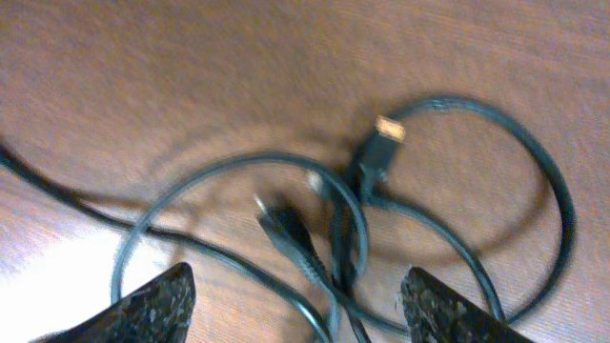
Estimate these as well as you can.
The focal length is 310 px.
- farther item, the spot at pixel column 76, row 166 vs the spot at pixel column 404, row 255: the spot at pixel column 76, row 166
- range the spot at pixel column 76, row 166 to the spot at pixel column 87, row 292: 7.8 cm
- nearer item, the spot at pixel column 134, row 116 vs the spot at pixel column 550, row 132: the spot at pixel column 550, row 132
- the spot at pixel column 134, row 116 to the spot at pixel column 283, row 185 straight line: 10.1 cm
